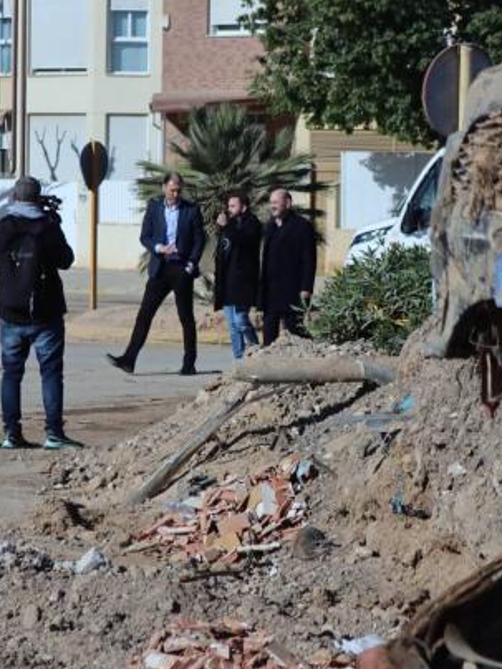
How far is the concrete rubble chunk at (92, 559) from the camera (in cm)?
741.4
